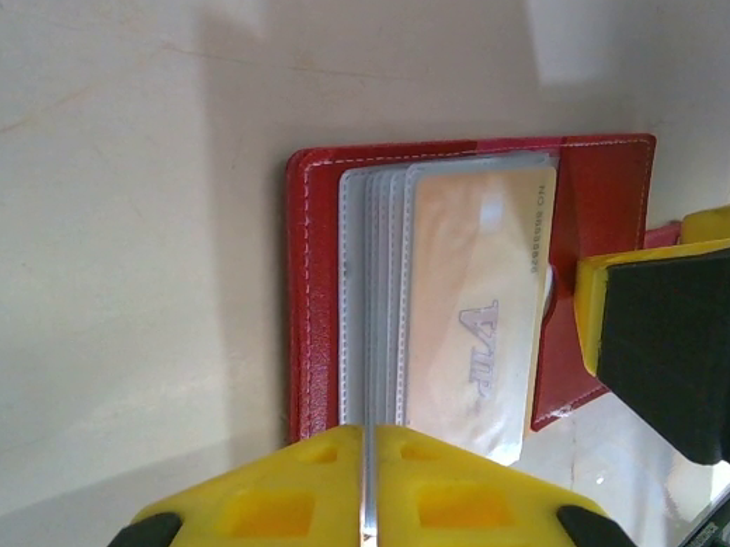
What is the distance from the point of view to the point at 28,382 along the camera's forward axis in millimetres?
91

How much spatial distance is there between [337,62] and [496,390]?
9.8 centimetres

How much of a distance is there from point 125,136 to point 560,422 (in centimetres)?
19.0

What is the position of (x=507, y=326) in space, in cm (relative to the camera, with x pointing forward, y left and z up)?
(15.2, -3.9, -1.4)

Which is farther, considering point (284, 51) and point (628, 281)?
point (628, 281)

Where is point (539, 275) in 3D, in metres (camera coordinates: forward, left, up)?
(0.156, -0.049, -0.001)

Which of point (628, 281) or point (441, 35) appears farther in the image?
point (628, 281)

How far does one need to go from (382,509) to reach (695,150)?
0.240 m

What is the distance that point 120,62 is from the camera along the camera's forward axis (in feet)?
0.288

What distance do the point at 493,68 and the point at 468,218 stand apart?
45mm

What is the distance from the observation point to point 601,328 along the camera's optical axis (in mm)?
165

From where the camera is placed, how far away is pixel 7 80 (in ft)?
0.258

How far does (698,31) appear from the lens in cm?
21.6

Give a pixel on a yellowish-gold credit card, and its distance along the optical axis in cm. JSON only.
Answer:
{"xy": [480, 320], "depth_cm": 14.4}

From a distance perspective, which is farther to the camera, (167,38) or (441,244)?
(441,244)

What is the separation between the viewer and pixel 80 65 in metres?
0.084

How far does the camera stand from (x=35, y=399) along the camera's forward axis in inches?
3.64

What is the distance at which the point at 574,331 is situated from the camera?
193mm
